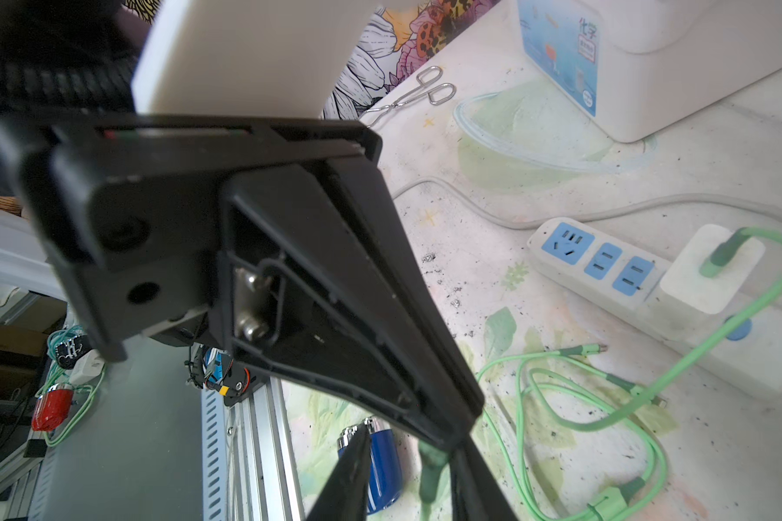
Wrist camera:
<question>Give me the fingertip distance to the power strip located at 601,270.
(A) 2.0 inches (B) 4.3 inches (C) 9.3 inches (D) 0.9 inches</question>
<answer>(C) 9.3 inches</answer>
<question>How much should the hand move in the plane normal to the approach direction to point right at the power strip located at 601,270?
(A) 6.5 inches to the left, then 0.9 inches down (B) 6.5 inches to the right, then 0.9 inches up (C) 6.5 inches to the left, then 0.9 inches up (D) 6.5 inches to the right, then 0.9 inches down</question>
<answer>(D) 6.5 inches to the right, then 0.9 inches down</answer>
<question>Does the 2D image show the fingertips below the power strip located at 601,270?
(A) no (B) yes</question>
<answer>(B) yes</answer>
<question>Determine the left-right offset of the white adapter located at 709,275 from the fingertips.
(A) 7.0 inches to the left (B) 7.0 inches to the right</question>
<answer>(B) 7.0 inches to the right</answer>
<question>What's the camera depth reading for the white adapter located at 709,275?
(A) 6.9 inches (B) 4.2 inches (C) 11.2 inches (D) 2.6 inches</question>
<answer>(A) 6.9 inches</answer>
